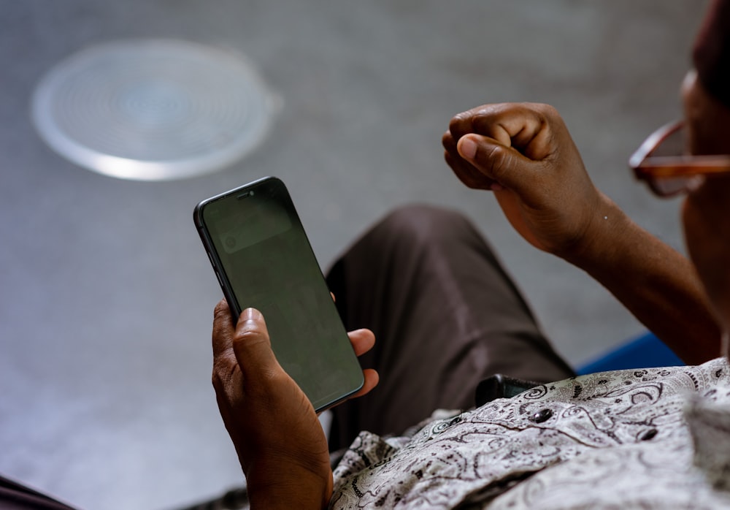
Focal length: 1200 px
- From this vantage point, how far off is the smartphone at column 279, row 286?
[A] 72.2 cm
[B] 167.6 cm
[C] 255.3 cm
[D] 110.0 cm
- [A] 72.2 cm
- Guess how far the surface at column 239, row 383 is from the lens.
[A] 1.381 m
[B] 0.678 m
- [B] 0.678 m
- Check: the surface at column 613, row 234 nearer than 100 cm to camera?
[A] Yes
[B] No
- [A] Yes
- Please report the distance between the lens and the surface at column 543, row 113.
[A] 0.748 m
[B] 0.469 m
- [A] 0.748 m
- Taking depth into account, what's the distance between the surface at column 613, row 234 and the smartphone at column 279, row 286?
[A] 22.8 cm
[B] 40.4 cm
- [A] 22.8 cm
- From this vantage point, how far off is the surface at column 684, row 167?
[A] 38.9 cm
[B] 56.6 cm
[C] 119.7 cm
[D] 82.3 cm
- [B] 56.6 cm
